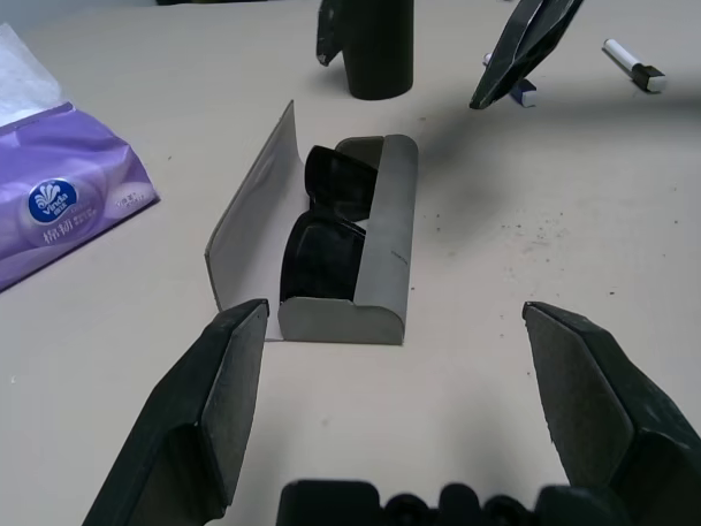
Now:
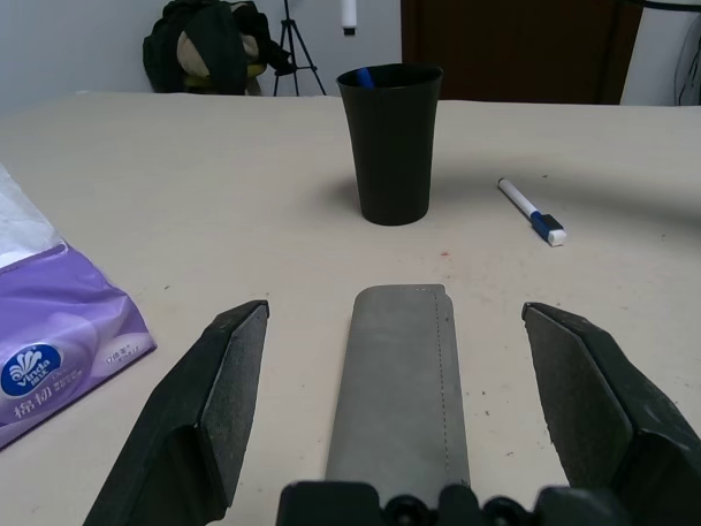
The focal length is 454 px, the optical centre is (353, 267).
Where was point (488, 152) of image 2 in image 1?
[479, 34]
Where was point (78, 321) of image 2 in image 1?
[89, 165]
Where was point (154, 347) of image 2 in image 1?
[158, 199]
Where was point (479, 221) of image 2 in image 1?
[458, 91]
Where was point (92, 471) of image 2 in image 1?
[109, 280]
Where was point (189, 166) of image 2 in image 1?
[190, 65]
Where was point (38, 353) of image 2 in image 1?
[57, 187]
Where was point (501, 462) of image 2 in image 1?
[441, 258]
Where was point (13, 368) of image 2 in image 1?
[37, 197]
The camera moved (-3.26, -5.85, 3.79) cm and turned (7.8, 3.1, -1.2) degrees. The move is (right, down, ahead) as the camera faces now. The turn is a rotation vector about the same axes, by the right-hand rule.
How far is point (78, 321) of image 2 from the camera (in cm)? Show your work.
In image 1: (89, 165)
Lens distortion: small
Corrected for the turn = (89, 165) rotated by (-7.8, -3.1, 1.2) degrees = (63, 220)
Parallax in y = 220 - 321 = -101 px
Pixels from centre = 220 - 267 = -47 px
Depth = (focal length * move down - pixels from centre * move ahead) / parallax = (454 * (-5.85) - (-47) * 3.79) / (-101) = (-2655.9 - (-178.13)) / (-101) = -2477.77 / (-101) = 24.5 cm
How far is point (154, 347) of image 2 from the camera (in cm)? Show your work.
In image 1: (158, 199)
Lens distortion: small
Corrected for the turn = (158, 199) rotated by (-7.8, -3.1, 1.2) degrees = (132, 256)
Parallax in y = 256 - 347 = -91 px
Pixels from centre = 256 - 267 = -11 px
Depth = (focal length * move down - pixels from centre * move ahead) / parallax = (454 * (-5.85) - (-11) * 3.79) / (-91) = (-2655.9 - (-41.69)) / (-91) = -2614.21 / (-91) = 28.7 cm
